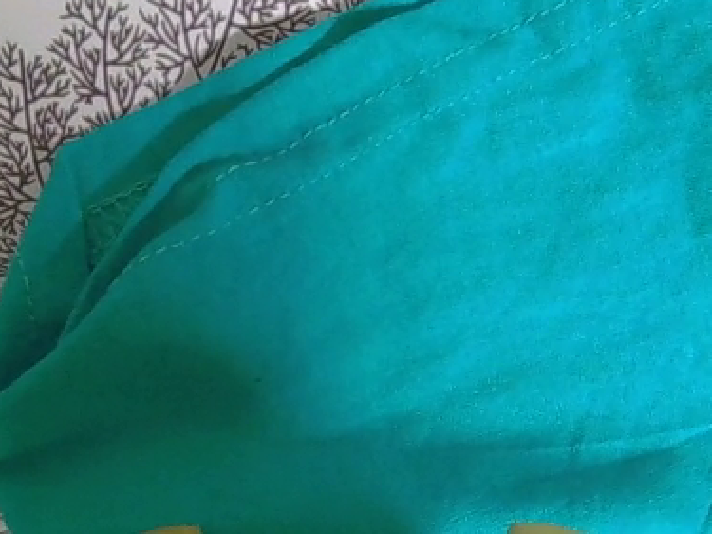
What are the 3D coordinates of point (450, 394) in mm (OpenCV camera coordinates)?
(16, 21, 123)

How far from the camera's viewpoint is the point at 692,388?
0.447 feet

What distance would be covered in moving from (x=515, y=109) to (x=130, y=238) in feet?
0.217

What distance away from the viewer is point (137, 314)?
0.105 m

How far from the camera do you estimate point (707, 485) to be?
135mm

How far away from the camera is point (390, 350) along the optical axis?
119 millimetres

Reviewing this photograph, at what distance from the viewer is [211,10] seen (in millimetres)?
112

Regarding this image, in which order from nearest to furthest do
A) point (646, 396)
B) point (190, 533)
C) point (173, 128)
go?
1. point (190, 533)
2. point (173, 128)
3. point (646, 396)

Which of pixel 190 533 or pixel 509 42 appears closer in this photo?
pixel 190 533

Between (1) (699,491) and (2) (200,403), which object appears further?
(1) (699,491)

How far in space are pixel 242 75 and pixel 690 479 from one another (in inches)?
4.15

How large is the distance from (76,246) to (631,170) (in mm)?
93

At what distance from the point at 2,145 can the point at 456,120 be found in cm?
6.9

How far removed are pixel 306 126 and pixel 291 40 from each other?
0.013m

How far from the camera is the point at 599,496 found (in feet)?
0.423

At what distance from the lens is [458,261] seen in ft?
0.404

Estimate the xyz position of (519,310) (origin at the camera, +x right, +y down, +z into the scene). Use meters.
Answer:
(0.028, 0.008, 0.127)

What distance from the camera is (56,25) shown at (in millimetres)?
106

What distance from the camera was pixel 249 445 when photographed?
11.2cm

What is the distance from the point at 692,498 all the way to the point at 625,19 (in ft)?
0.283

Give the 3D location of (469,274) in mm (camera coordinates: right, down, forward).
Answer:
(19, 1, 124)

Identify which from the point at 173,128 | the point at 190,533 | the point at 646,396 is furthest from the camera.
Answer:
the point at 646,396
